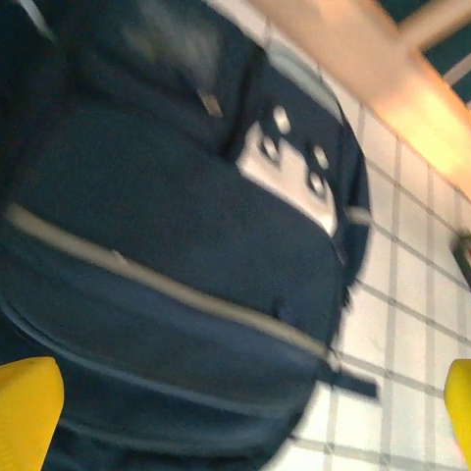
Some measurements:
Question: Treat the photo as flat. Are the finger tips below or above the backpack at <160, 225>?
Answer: In the photo, the finger tips are below the backpack at <160, 225>.

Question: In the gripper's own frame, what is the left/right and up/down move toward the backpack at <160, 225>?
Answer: The gripper should go 5.7 centimetres left and 3.0 centimetres down.

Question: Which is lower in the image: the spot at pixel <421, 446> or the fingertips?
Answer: In the image, the spot at pixel <421, 446> appears lower than the fingertips.

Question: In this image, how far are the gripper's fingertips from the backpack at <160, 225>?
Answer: Something like 16.9 centimetres.

